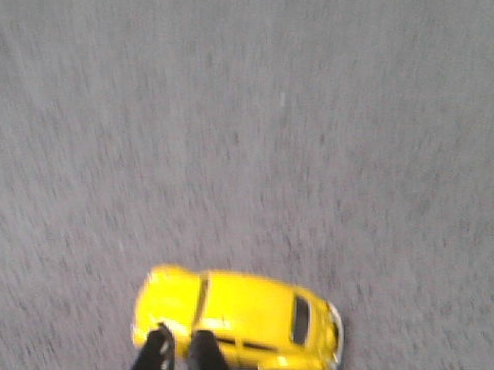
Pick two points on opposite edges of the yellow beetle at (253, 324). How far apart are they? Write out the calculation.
Actual span ≈ 10.8 cm
Endpoints: (138, 297), (342, 345)
Span in pixels = √((342 - 138)² + (345 - 297)²) = 210 px
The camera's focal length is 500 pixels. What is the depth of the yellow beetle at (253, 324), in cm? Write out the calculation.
Depth = focal length · actual span / span in pixels = 500 · 10.8 / 210 = 25.7 cm
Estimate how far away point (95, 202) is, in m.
0.327
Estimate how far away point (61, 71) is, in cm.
39.5
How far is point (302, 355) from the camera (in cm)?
24.0
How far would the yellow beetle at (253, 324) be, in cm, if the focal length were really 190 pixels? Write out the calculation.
Depth = focal length · actual span / span in pixels = 190 · 10.8 / 210 = 9.8 cm
